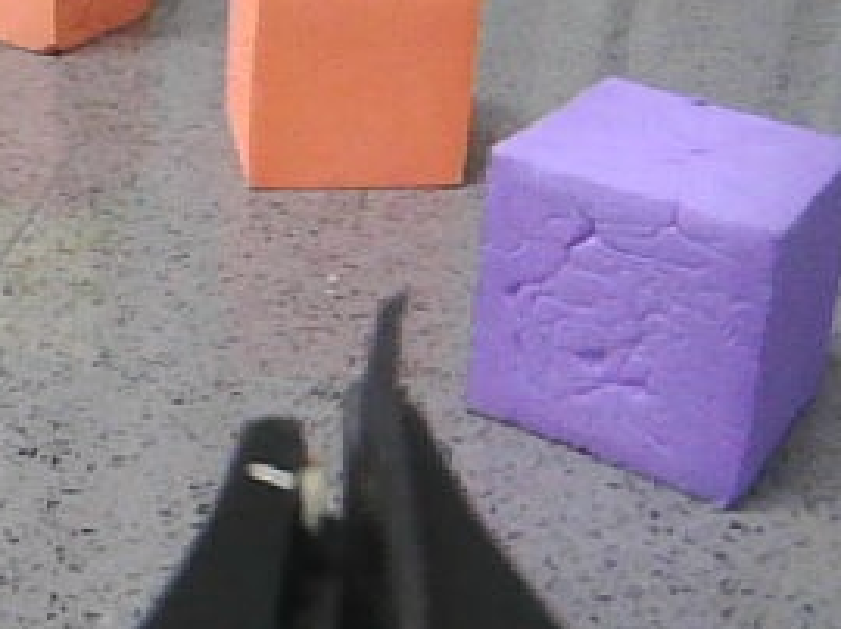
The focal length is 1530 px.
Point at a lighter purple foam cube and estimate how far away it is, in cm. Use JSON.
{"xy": [668, 231], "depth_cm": 28.6}
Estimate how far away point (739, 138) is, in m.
0.32
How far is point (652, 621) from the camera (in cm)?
26.6
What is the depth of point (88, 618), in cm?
25.8
